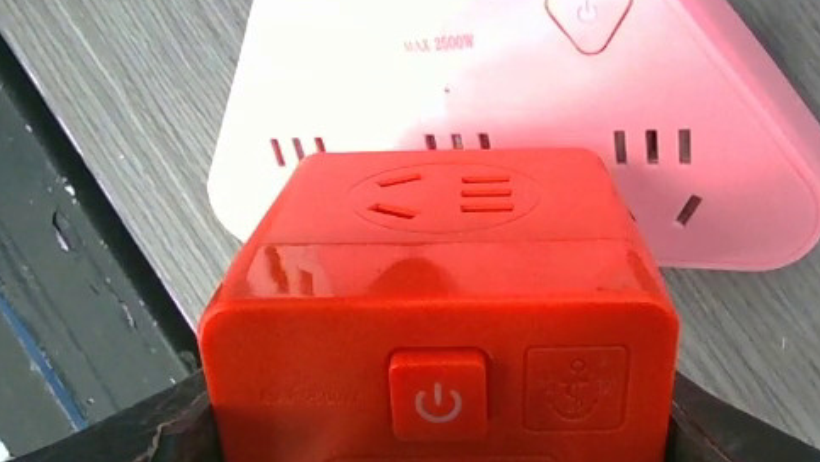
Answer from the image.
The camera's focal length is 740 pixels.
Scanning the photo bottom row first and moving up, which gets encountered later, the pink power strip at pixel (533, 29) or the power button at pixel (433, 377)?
The pink power strip

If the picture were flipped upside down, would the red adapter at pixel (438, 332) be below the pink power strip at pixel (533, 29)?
No

